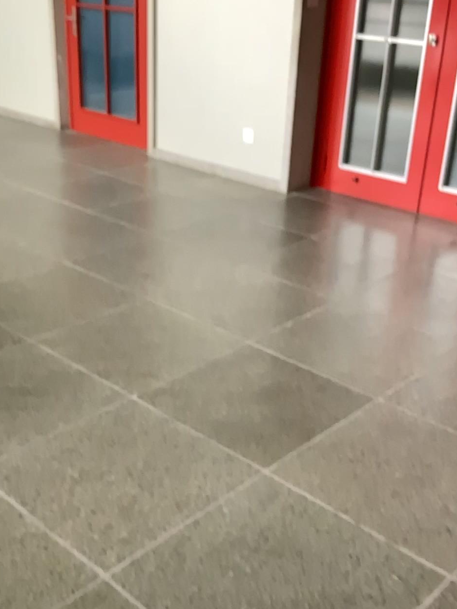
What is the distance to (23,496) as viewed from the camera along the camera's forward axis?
2449mm

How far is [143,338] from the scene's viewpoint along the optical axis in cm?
345

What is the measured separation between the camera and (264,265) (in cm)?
435

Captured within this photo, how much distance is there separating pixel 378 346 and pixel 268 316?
539 mm

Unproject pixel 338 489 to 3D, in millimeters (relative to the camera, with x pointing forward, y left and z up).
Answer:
(2558, -354, -598)

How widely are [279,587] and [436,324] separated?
1.93 metres

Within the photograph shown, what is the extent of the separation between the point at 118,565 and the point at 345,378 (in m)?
1.36

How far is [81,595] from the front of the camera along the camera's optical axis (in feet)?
6.84

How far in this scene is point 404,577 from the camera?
2195mm

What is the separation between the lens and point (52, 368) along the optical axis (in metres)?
3.18

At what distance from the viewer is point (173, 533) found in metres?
2.33

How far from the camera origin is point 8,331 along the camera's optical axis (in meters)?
3.45

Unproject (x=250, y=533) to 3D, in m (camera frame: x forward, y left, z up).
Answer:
(2.34, -0.06, -0.68)

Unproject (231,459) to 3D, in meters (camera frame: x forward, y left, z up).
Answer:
(2.68, -0.01, -0.53)

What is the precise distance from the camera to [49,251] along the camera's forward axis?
4.40 metres
